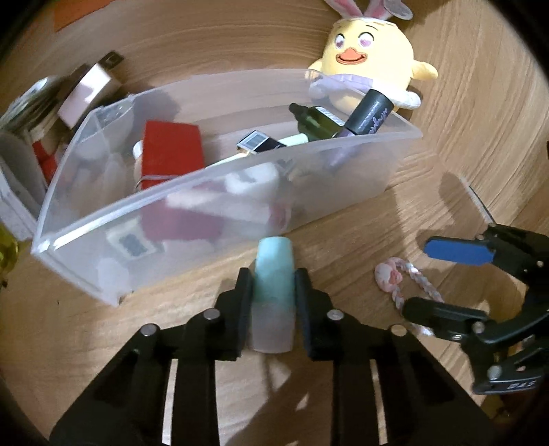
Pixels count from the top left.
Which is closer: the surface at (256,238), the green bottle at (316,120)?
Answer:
the surface at (256,238)
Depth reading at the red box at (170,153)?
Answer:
about 152 mm
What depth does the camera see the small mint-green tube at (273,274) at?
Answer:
about 117 mm
